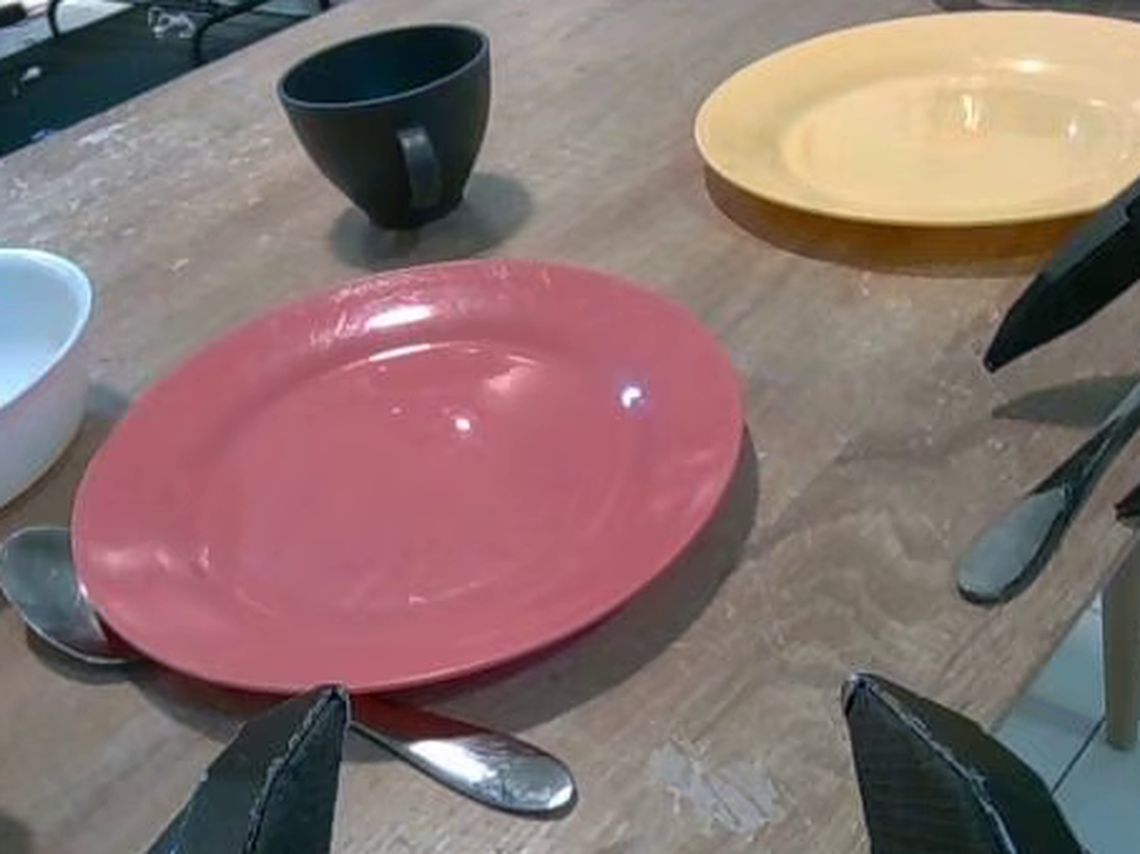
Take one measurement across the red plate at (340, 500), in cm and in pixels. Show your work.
Physical size ≈ 20.9 cm
Edges: (87, 585), (735, 369)
Size in pixels = √((735 - 87)² + (585 - 369)²) = 683 px
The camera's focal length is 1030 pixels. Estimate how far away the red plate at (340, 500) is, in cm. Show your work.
Distance from the camera = focal length × physical size / size in pixels = 1030 × 20.9 / 683 = 31.5 cm
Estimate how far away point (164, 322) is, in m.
0.45
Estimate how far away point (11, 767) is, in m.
0.28
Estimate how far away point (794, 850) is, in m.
0.22
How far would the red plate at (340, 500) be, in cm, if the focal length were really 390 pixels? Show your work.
Distance from the camera = focal length × physical size / size in pixels = 390 × 20.9 / 683 = 11.9 cm
